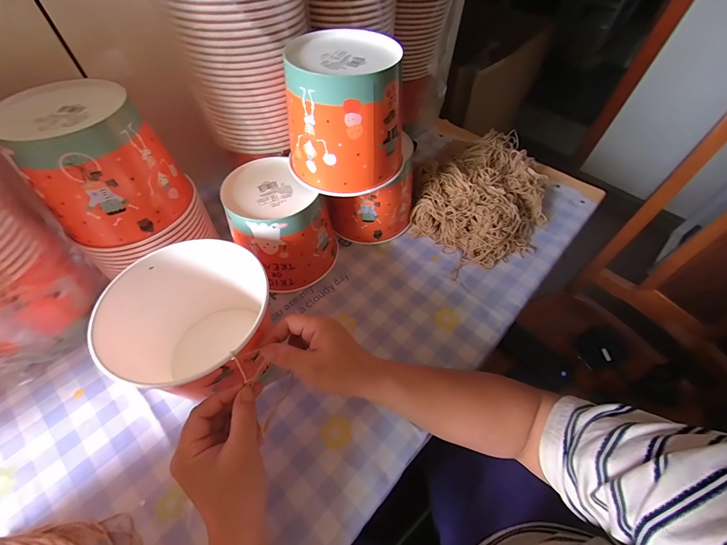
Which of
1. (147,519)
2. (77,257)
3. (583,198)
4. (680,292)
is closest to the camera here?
(147,519)

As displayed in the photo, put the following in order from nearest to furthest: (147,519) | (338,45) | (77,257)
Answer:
(147,519) → (338,45) → (77,257)

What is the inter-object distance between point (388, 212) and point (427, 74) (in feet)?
1.128

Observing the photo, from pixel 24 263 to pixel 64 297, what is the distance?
7.4 cm

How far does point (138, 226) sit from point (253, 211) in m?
0.138

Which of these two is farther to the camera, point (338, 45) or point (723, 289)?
point (723, 289)

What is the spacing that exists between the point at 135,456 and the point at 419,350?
0.353m

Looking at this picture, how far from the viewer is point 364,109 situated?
33.8 cm

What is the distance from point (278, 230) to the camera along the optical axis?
15.69 inches

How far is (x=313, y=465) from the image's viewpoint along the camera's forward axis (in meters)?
0.348

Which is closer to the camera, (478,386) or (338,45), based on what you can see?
(478,386)

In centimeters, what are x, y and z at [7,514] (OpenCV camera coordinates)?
(-36.0, 24.4, 32.0)

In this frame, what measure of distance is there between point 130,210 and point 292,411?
1.002 ft

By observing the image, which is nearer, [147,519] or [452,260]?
[147,519]

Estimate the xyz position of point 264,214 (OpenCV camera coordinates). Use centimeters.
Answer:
(-12.5, -7.3, 39.8)

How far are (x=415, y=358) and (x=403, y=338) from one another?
0.033 m

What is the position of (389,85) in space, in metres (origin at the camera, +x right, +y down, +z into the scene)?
(0.028, -0.200, 0.340)

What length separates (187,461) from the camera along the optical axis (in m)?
0.259

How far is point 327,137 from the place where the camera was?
1.174ft

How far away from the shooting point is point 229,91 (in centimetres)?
40.3

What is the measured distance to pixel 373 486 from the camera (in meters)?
0.339

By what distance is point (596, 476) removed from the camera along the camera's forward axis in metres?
0.267

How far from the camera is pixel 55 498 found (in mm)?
329
